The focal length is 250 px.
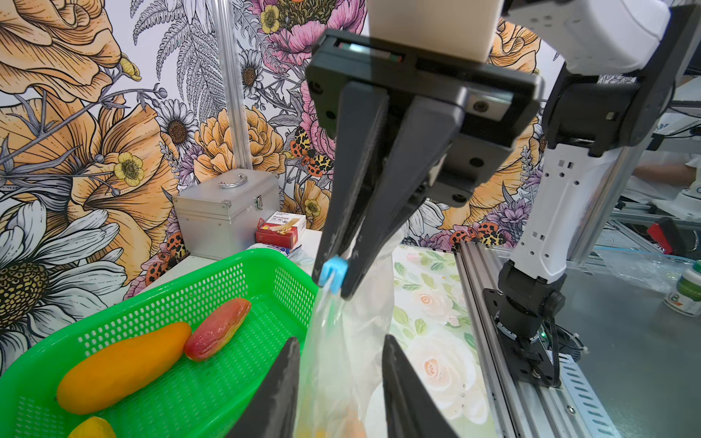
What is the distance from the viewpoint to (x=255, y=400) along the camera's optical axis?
0.216 ft

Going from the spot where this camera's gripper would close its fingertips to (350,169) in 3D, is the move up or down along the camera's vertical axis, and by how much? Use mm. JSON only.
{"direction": "up", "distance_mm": 67}

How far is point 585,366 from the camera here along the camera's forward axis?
42.8 cm

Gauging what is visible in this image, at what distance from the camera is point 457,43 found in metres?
0.10

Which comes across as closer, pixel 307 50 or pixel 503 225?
pixel 307 50

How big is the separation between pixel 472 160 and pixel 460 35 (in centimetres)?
5.4

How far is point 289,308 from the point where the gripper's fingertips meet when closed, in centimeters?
43.9

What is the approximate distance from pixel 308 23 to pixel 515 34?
497 millimetres

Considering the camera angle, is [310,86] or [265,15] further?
[265,15]

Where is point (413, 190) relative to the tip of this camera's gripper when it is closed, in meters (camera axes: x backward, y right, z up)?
(-0.002, 0.027, 0.058)

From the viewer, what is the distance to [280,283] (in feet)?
1.68

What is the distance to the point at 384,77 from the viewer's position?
0.344ft

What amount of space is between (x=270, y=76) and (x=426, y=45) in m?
0.73

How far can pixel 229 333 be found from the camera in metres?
0.42

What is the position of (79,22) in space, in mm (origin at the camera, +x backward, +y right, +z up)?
(-407, -438, 294)

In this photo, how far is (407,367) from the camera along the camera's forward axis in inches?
2.99

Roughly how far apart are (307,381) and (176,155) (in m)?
0.68

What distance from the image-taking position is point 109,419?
335mm

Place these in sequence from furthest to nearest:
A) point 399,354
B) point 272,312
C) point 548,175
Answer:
point 272,312 > point 548,175 > point 399,354

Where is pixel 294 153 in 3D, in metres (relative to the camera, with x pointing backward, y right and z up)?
(-0.800, -0.159, 0.179)

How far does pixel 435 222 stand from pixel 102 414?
0.79m

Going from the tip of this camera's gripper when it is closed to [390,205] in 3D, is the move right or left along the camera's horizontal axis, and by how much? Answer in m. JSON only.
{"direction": "right", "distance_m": 0.019}

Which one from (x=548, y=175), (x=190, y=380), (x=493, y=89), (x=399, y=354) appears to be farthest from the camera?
(x=190, y=380)

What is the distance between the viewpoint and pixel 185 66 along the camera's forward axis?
60.7cm

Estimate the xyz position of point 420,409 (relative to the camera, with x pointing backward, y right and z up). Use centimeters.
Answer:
(-6.2, 2.0, -4.7)

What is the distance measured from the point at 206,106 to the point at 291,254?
0.45 meters

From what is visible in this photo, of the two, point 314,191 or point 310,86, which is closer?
point 310,86
